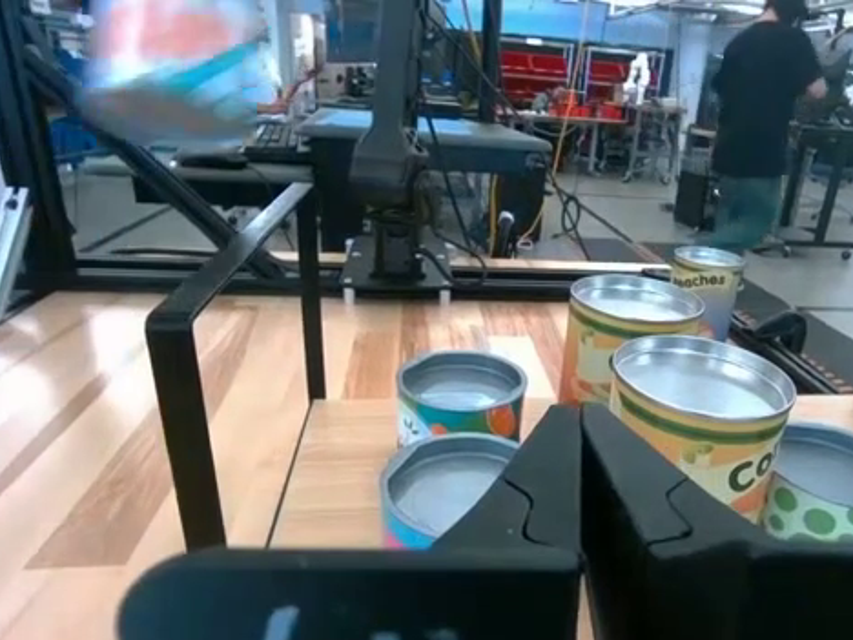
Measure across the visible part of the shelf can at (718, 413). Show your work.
Physical size ~ 6.9 cm
Opposite edges: (621, 347), (773, 451)
Size in pixels = sqrt((773 - 621)**2 + (451 - 347)**2) = 184 px
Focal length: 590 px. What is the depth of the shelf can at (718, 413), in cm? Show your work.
Distance = focal length * physical size / size in pixels = 590 * 6.9 / 184 = 22.1 cm
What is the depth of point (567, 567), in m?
0.035
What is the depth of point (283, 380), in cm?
50.1
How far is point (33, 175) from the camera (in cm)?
58.8
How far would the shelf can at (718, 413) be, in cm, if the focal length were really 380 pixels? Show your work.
Distance = focal length * physical size / size in pixels = 380 * 6.9 / 184 = 14.2 cm
